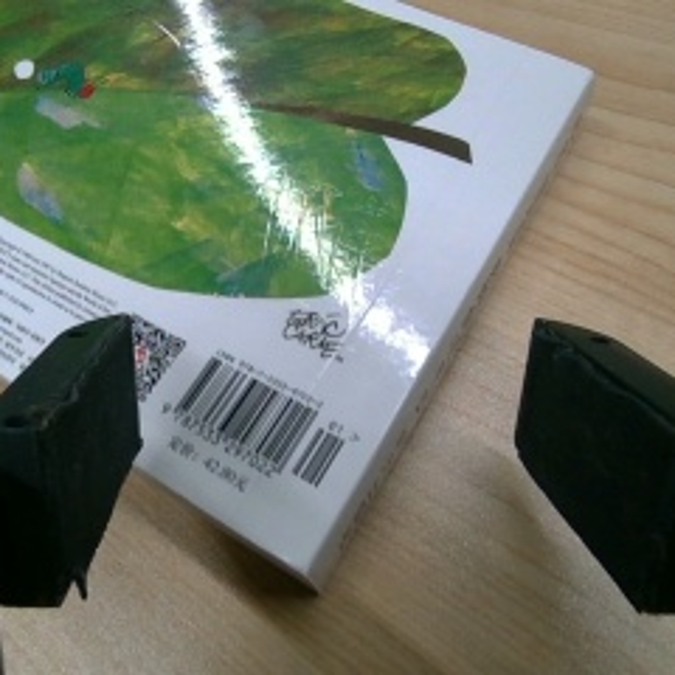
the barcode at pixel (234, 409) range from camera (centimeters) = 9.9
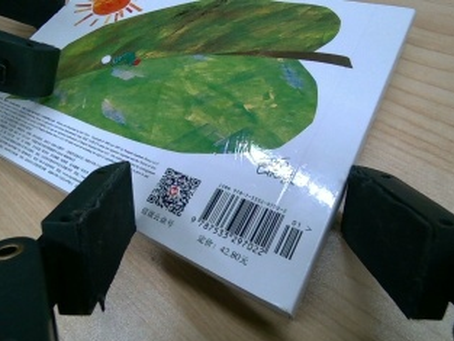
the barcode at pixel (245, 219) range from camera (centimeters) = 8.8
